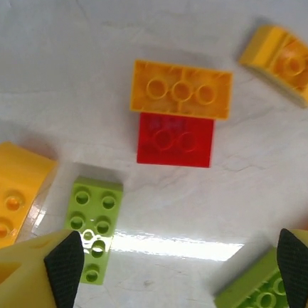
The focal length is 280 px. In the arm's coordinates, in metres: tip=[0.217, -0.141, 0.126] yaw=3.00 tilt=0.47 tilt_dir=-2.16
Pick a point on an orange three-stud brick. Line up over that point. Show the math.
Orange three-stud brick: pixel (180, 90)
Going straight down, the gripper lands at: (145, 183)
Offset right in the image ≈ 0.020 m
Offset up in the image ≈ 0.063 m
Image right, in the arm's axes = (cos(yaw), sin(yaw)) = (cos(3.00), sin(3.00)) = (-0.990, 0.141)
Image up, in the arm's axes = (-sin(yaw), cos(yaw)) = (-0.141, -0.990)
Move = offset right × image right + offset up × image up = 0.020 × (-0.990, 0.141) + 0.063 × (-0.141, -0.990) = (-0.029, -0.060) m
New position = tip + move = (0.217, -0.141) + (-0.029, -0.060) = (0.188, -0.201) m
Distance to move = √((-0.029)² + (-0.060)²) = 0.067 m
Lined up to begin with (within 0.02 m)? 0.067 ≥ 0.02, so no
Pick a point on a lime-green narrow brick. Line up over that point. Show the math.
Lime-green narrow brick: pixel (93, 227)
Going straight down, the gripper lands at: (145, 183)
Offset right in the image ≈ -0.035 m
Offset up in the image ≈ -0.023 m
Image right, in the arm's axes = (cos(yaw), sin(yaw)) = (cos(3.00), sin(3.00)) = (-0.990, 0.141)
Image up, in the arm's axes = (-sin(yaw), cos(yaw)) = (-0.141, -0.990)
Move = offset right × image right + offset up × image up = -0.035 × (-0.990, 0.141) + (-0.023) × (-0.141, -0.990) = (0.038, 0.018) m
New position = tip + move = (0.217, -0.141) + (0.038, 0.018) = (0.255, -0.123) m
Distance to move = √(0.038² + 0.018²) = 0.042 m
Lined up to begin with (within 0.02 m)? 0.042 ≥ 0.02, so no
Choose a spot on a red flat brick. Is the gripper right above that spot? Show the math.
Red flat brick: pixel (175, 139)
Going straight down, the gripper lands at: (145, 183)
Offset right in the image ≈ 0.017 m
Offset up in the image ≈ 0.032 m
Image right, in the arm's axes = (cos(yaw), sin(yaw)) = (cos(3.00), sin(3.00)) = (-0.990, 0.141)
Image up, in the arm's axes = (-sin(yaw), cos(yaw)) = (-0.141, -0.990)
Move = offset right × image right + offset up × image up = 0.017 × (-0.990, 0.141) + 0.032 × (-0.141, -0.990) = (-0.021, -0.029) m
New position = tip + move = (0.217, -0.141) + (-0.021, -0.029) = (0.196, -0.170) m
Distance to move = √((-0.021)² + (-0.029)²) = 0.036 m
Lined up (within 0.02 m)? 0.036 ≥ 0.02, so no
